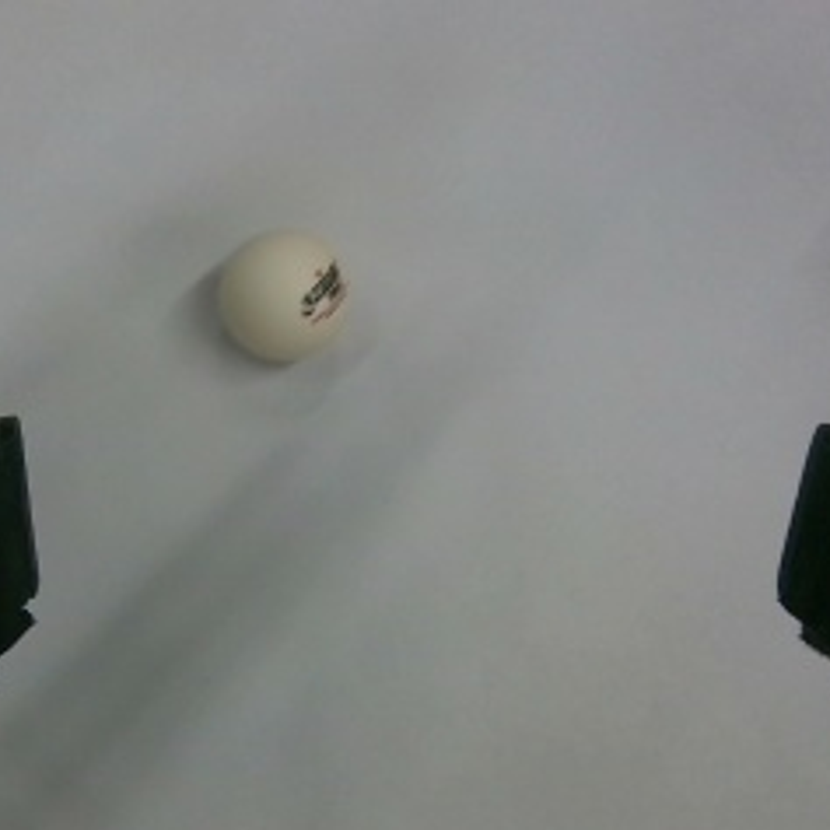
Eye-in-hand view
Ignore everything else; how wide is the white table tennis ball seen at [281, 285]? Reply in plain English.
Something like 0.037m.
